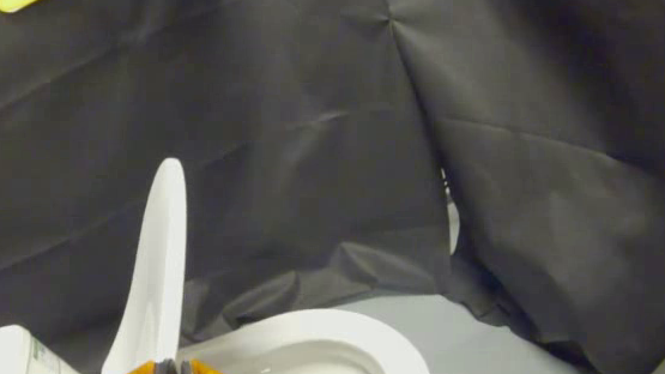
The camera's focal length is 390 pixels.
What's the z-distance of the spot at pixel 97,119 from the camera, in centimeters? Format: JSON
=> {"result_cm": 72.8}
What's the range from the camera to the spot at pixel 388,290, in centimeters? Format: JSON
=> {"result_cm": 121.8}
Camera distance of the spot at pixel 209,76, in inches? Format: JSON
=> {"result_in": 33.2}
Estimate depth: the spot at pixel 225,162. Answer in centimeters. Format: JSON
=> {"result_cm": 96.3}
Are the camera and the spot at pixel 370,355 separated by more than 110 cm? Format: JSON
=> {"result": false}
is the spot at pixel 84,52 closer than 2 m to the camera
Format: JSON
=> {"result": true}
